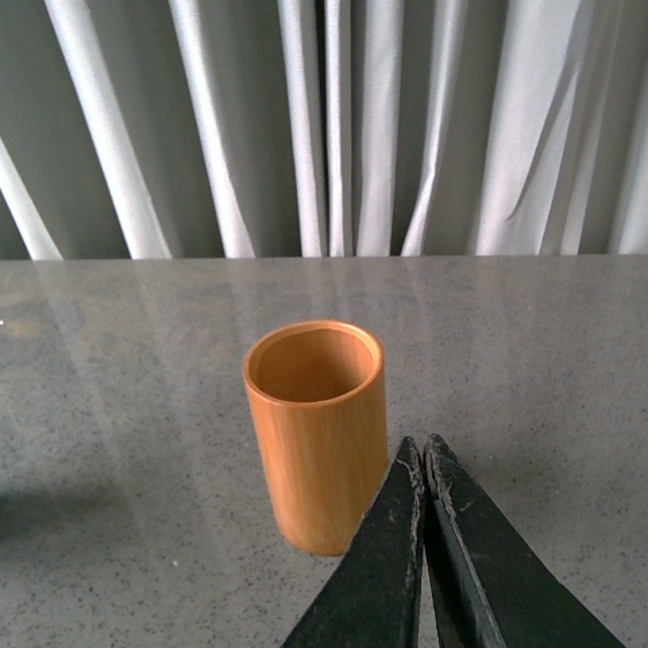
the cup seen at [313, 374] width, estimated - 7.4 cm.
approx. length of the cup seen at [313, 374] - 14.9 cm.
